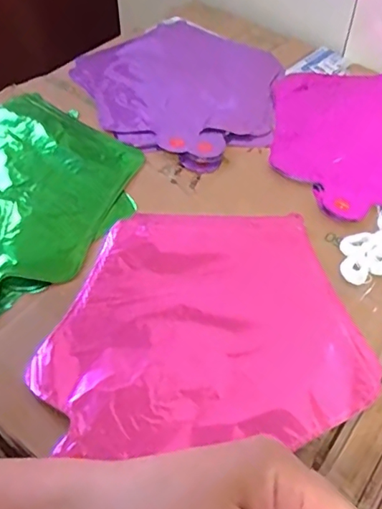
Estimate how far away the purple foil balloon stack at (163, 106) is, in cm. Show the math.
Endpoints: (75, 61), (272, 137)
Actual span ≈ 24.3 cm
Span in pixels = √((272 − 75)² + (137 − 61)²) = 211 px
Focal length ≈ 530 px
Depth = focal length × actual span ÷ span in pixels = 530 × 24.3 ÷ 211 = 61.0 cm
